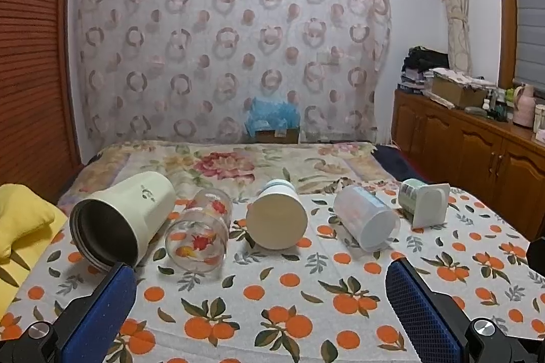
Prompt: Is it wrong to say the white paper-style cup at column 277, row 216 isn't to the left of the yellow plush toy? Return JSON.
Response: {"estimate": "no"}

Prompt: Keeping the yellow plush toy visible while masking the white paper-style cup, from which side of the image should a card slide in: left or right? Return JSON.
Response: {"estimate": "right"}

